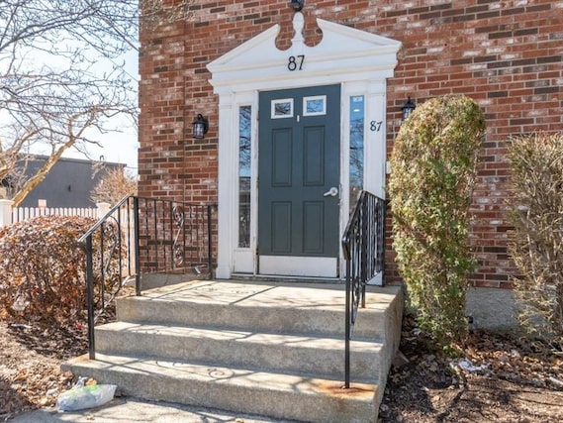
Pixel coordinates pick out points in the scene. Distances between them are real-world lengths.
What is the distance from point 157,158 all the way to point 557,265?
13.7 feet

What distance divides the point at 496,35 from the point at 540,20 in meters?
0.37

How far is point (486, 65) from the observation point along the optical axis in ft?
14.3

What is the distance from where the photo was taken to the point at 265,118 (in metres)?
5.03

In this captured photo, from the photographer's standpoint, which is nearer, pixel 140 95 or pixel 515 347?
pixel 515 347

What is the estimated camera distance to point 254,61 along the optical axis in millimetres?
4994

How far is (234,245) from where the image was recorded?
5.15 m

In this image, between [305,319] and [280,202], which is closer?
[305,319]

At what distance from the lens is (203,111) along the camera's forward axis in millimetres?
5300

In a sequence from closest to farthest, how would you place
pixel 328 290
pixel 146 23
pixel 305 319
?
pixel 305 319 → pixel 328 290 → pixel 146 23

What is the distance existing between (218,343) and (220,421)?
2.08 feet

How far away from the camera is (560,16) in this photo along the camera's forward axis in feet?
13.6

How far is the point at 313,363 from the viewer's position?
3205 millimetres

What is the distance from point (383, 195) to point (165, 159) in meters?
2.56

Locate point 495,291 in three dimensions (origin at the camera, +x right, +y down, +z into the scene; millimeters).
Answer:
(1919, 720, 4210)

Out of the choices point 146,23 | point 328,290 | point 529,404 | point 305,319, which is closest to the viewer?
point 529,404

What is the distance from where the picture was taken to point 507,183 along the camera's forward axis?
4.21m

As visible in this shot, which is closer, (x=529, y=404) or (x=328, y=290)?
(x=529, y=404)

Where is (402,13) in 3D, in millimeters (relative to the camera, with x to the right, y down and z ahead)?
(1189, -1951, 4591)

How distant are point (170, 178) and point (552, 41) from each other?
4.07m

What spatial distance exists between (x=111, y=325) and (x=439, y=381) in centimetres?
263

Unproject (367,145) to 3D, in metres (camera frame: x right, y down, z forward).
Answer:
(0.86, -0.66, 4.65)

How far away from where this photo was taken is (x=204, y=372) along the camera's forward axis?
3263mm
